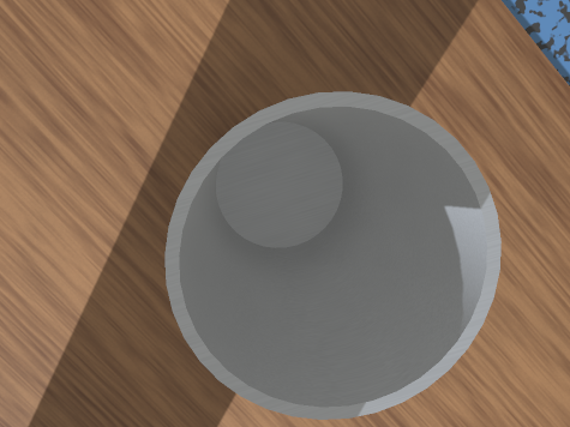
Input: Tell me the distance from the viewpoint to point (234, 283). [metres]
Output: 0.223 metres
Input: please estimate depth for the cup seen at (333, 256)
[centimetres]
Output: 25.4 centimetres
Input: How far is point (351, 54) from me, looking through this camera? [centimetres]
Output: 27.0 centimetres
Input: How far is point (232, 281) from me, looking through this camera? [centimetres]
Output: 22.3 centimetres
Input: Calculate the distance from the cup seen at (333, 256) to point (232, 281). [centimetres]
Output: 4.4 centimetres
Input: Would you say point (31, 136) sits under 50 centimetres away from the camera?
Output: yes
